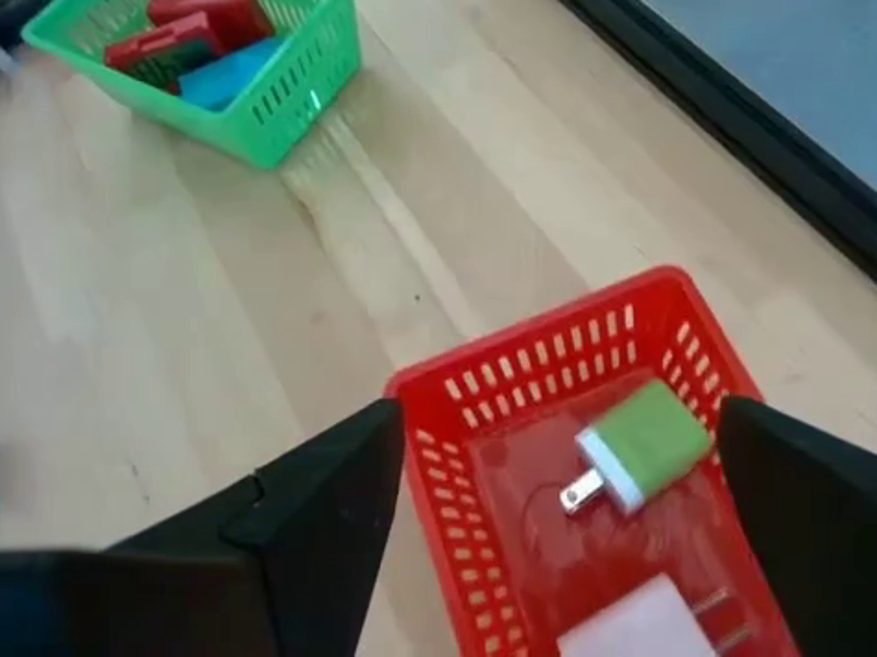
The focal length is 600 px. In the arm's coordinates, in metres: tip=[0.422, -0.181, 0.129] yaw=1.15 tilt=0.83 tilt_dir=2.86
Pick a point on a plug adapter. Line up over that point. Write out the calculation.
Plug adapter: pixel (639, 447)
Where the gripper would land: (594, 526)
Offset right in the image ≈ 0.018 m
Offset up in the image ≈ 0.022 m
Image right, in the arm's axes = (cos(yaw), sin(yaw)) = (cos(1.15), sin(1.15)) = (0.408, 0.913)
Image up, in the arm's axes = (-sin(yaw), cos(yaw)) = (-0.913, 0.408)
Move = offset right × image right + offset up × image up = 0.018 × (0.408, 0.913) + 0.022 × (-0.913, 0.408) = (-0.013, 0.025) m
New position = tip + move = (0.422, -0.181) + (-0.013, 0.025) = (0.409, -0.156) m
Distance to move = √((-0.013)² + 0.025²) = 0.028 m
Already lined up (within 0.02 m)? 0.028 ≥ 0.02, so no
